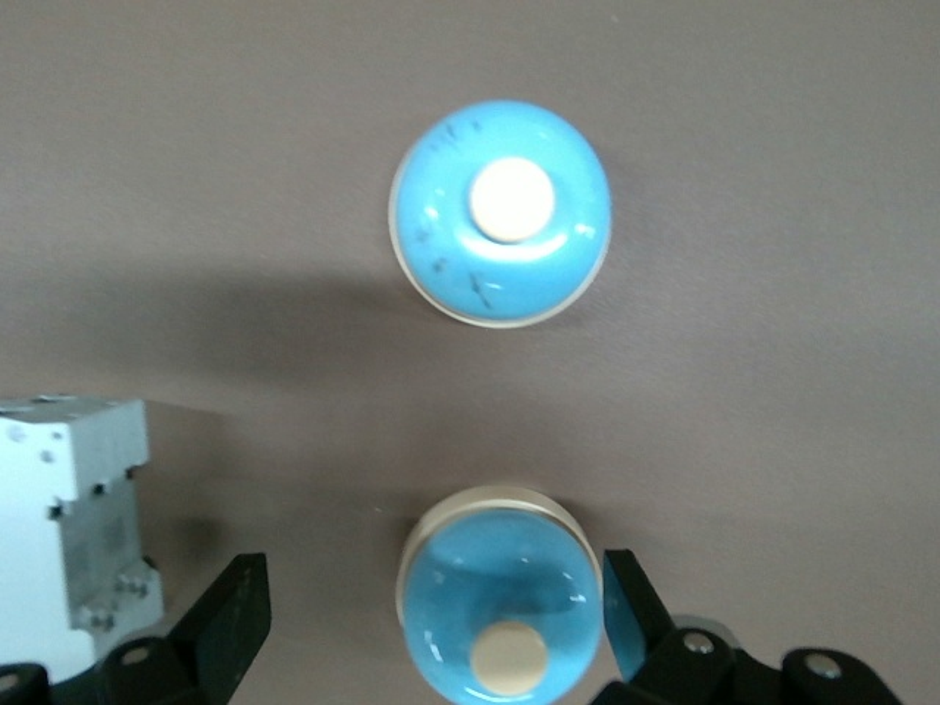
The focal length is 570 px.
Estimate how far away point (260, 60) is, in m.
0.168
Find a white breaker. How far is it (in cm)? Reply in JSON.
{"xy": [80, 588], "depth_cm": 15.5}
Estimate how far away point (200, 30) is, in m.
0.167
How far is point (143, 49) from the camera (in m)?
0.167
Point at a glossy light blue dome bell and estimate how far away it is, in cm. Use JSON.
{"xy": [501, 194], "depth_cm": 13.5}
